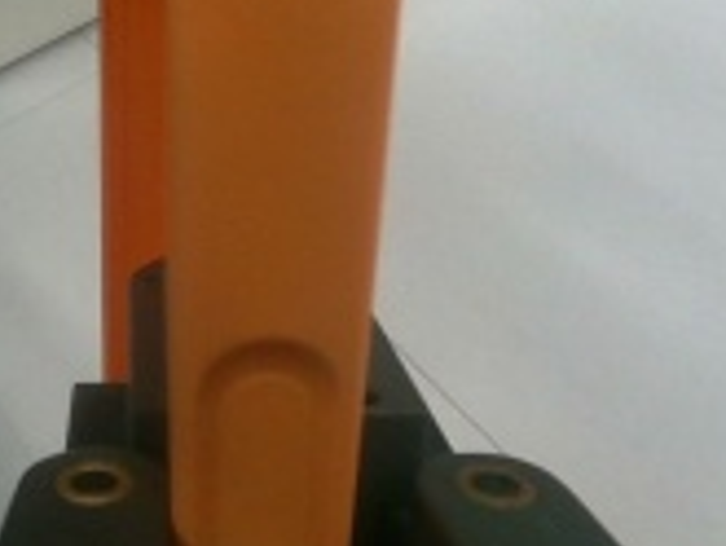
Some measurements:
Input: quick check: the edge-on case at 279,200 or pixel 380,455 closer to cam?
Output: the edge-on case at 279,200
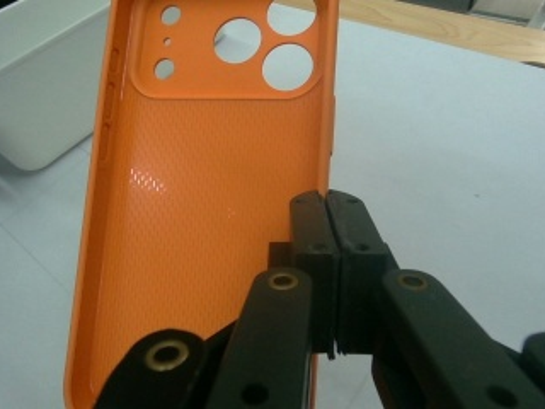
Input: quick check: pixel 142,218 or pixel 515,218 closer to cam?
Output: pixel 142,218
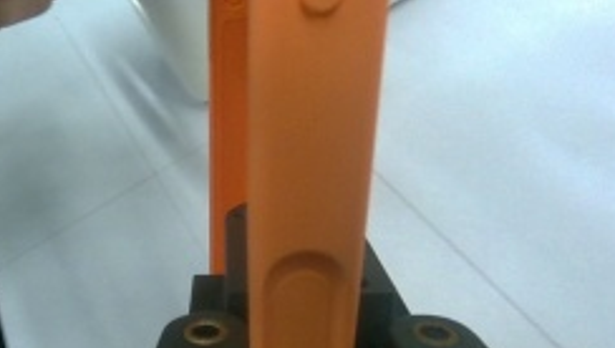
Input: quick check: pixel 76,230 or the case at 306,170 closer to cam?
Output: the case at 306,170
